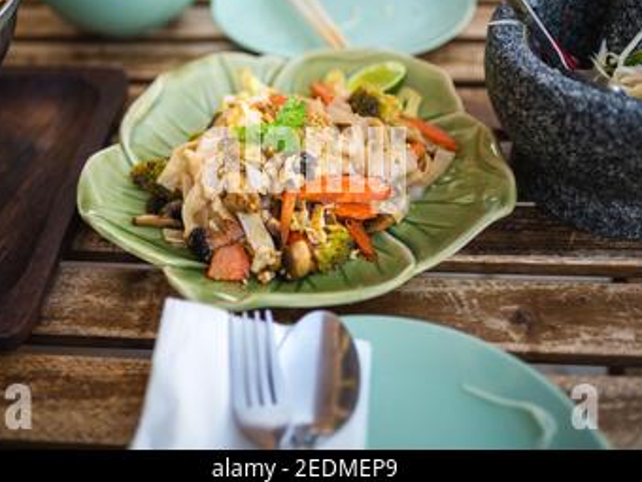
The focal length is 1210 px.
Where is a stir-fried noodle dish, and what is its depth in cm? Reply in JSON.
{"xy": [295, 176], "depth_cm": 70.1}
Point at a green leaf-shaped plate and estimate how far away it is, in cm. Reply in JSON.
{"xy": [354, 278], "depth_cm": 68.0}
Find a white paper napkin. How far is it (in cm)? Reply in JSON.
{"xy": [206, 388], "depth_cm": 61.2}
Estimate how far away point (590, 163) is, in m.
0.66
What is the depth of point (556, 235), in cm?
71.9
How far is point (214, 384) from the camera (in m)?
0.61
